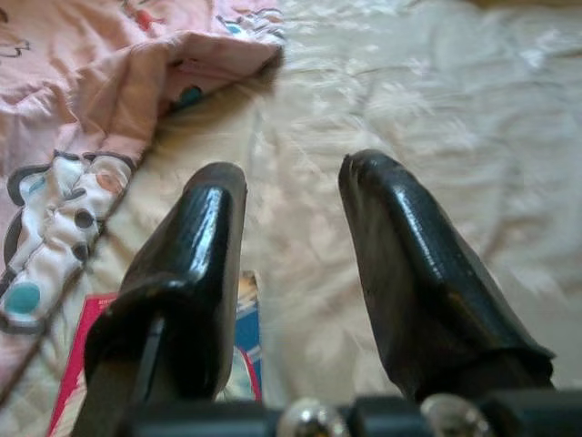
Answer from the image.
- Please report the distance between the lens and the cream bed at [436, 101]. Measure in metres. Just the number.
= 0.52
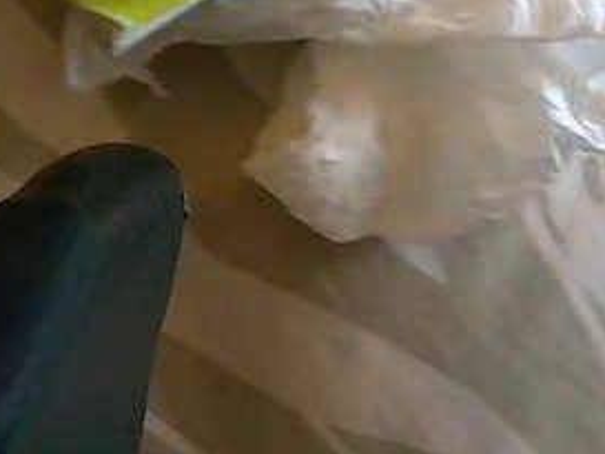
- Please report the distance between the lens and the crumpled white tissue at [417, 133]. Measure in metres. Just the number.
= 0.13
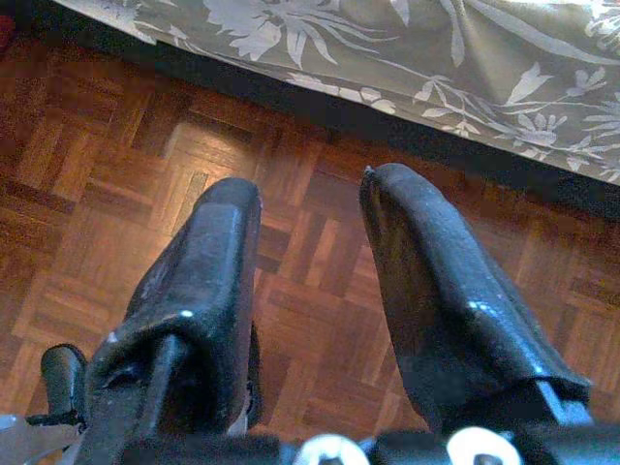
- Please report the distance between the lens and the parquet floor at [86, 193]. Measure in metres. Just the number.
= 0.69
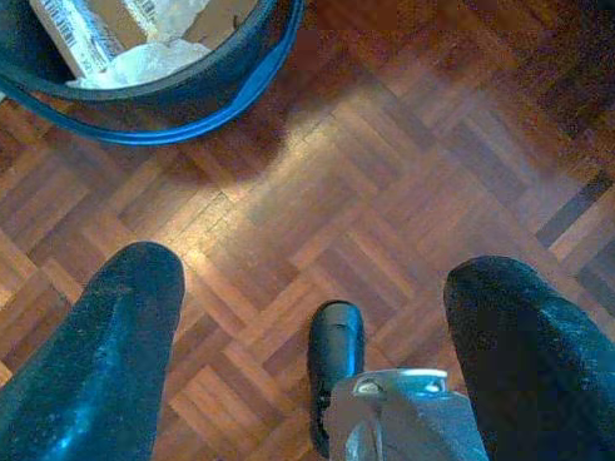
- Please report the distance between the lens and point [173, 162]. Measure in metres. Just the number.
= 0.65
